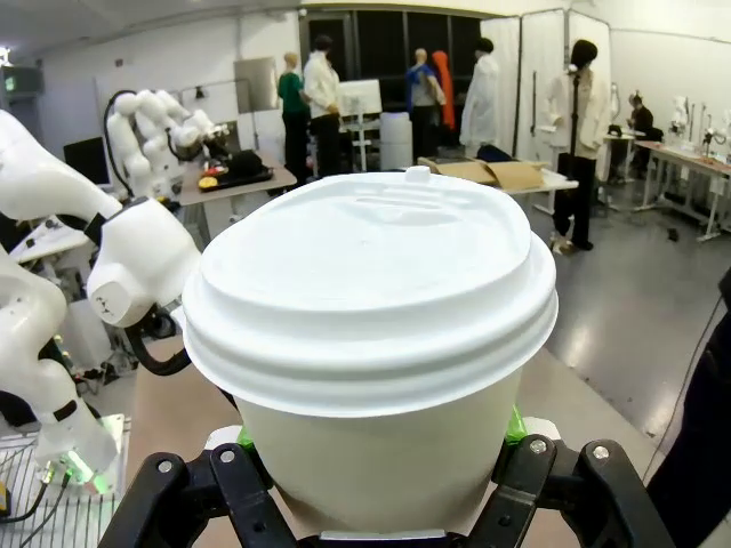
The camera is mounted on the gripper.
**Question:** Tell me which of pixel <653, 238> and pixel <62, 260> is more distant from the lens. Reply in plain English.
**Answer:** Pixel <653, 238>.

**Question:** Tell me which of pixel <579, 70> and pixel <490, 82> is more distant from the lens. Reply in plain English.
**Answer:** Pixel <490, 82>.

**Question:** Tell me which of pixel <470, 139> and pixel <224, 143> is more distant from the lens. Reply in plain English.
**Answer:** Pixel <470, 139>.

